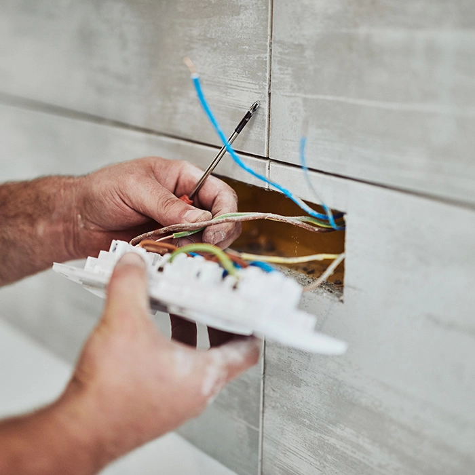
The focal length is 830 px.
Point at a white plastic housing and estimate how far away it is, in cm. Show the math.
Pixel: (216, 296)
Edges: (55, 263), (346, 345)
Apparent size = √((346 - 55)² + (345 - 263)²) = 302 px
Actual size ≈ 13.2 cm
Depth = focal length × actual size / apparent size = 830 × 13.2 / 302 = 36.3 cm
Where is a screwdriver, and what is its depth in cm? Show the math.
Pixel: (220, 155)
Edges: (185, 202), (258, 102)
Apparent size = √((258 - 185)² + (202 - 102)²) = 124 px
Actual size ≈ 6.9 cm
Depth = focal length × actual size / apparent size = 830 × 6.9 / 124 = 46.2 cm
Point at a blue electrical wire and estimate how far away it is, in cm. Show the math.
Pixel: (240, 162)
Edges: (191, 74), (332, 224)
Apparent size = √((332 - 191)² + (224 - 74)²) = 206 px
Actual size ≈ 11.0 cm
Depth = focal length × actual size / apparent size = 830 × 11.0 / 206 = 44.3 cm
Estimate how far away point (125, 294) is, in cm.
36.4
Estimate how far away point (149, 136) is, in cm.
52.5
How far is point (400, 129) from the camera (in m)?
0.385
